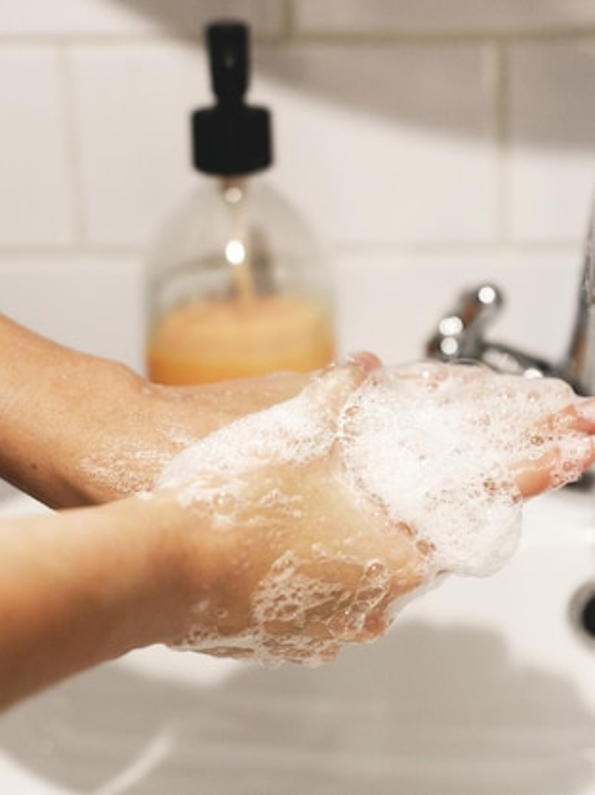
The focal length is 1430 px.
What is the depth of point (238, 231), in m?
0.66
